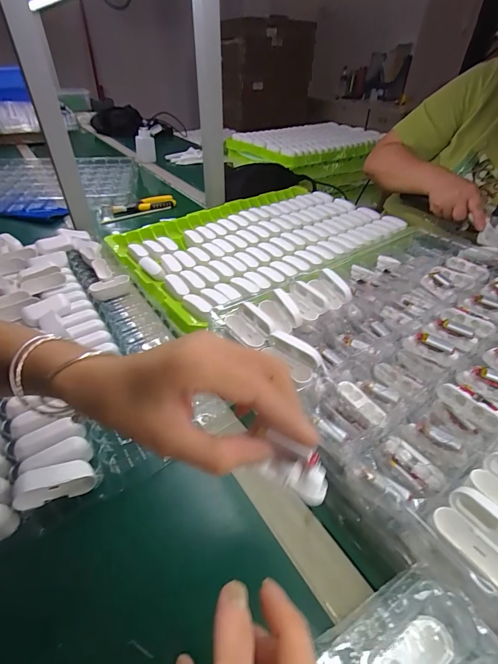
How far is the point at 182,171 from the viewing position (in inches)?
49.51

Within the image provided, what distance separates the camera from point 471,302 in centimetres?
46.1

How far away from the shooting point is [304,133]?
1318 mm

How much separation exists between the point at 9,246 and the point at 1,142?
118.8 centimetres

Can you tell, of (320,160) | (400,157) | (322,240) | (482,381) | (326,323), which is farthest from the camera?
(320,160)

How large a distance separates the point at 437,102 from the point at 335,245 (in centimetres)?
41.8

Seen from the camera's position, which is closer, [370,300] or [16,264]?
[370,300]

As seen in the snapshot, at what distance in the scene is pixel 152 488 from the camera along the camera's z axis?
334mm

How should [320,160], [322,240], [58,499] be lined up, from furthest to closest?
[320,160], [322,240], [58,499]

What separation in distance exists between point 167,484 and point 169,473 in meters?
0.011

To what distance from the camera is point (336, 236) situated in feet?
2.262

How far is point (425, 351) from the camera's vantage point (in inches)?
15.78

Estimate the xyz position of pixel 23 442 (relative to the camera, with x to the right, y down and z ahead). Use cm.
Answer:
(-23.3, 11.4, 34.2)

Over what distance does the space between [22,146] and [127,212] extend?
92.8 cm

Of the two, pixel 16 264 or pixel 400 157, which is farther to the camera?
pixel 400 157

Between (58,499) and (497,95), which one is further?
(497,95)

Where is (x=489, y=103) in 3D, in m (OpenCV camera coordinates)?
(0.499, -0.474, 0.687)

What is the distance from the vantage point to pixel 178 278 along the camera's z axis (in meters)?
0.571

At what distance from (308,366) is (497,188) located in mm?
692

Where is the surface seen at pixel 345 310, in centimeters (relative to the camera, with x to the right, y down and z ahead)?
(13.6, -3.0, 46.6)

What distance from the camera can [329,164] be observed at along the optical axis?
1.159 meters

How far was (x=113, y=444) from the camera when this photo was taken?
13.98 inches

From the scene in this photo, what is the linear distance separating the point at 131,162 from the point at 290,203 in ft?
2.326
